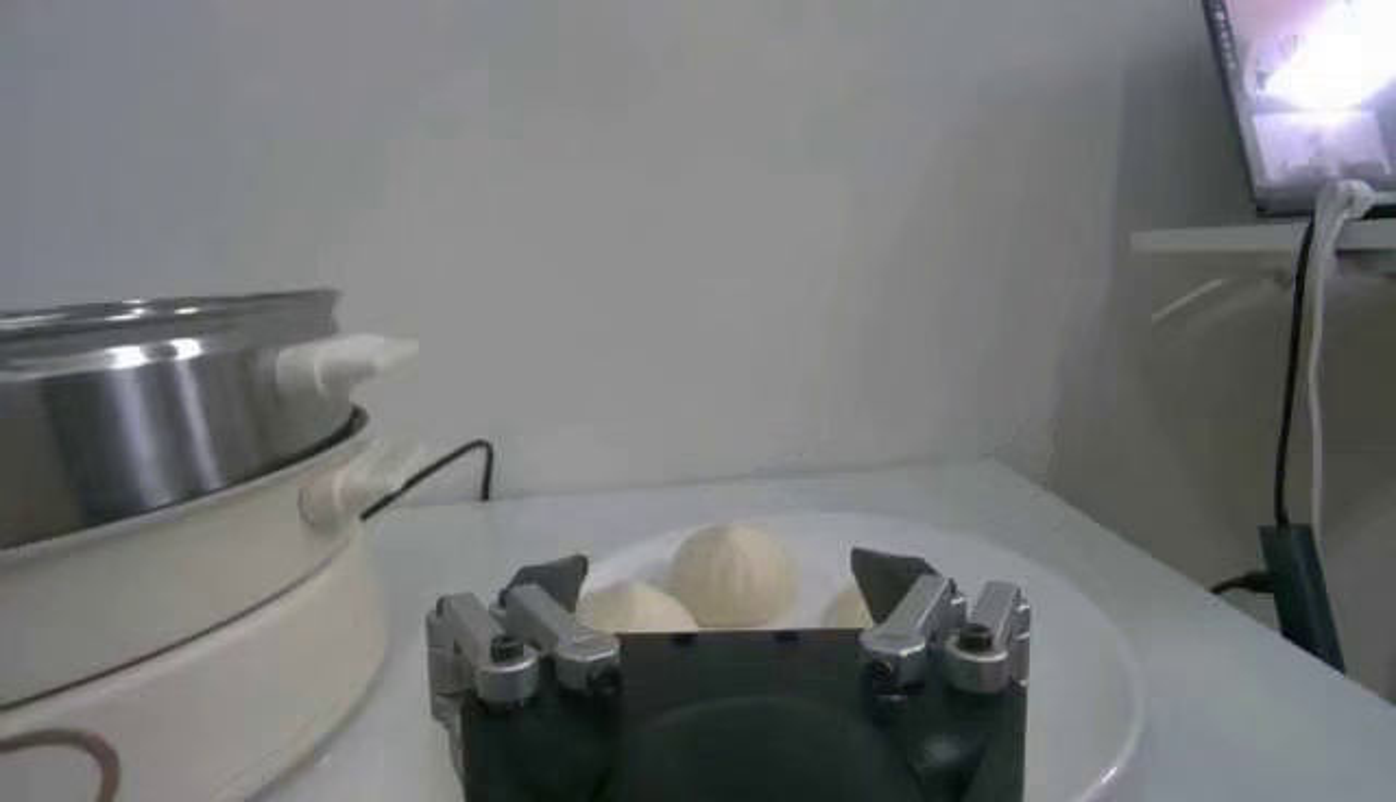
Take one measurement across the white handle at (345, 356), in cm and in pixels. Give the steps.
Real size: about 2.7 cm
Endpoints: (342, 335), (350, 391)
Apparent size = sqrt((350 - 342)^2 + (391 - 335)^2) = 57 px
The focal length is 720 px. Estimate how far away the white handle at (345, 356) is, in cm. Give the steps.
Depth = focal length * real size / apparent size = 720 * 2.7 / 57 = 34.1 cm
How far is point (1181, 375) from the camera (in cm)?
71.9
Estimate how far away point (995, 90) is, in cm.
64.9
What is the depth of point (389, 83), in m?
0.612
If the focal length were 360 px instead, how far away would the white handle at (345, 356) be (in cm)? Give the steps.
Depth = focal length * real size / apparent size = 360 * 2.7 / 57 = 17.1 cm
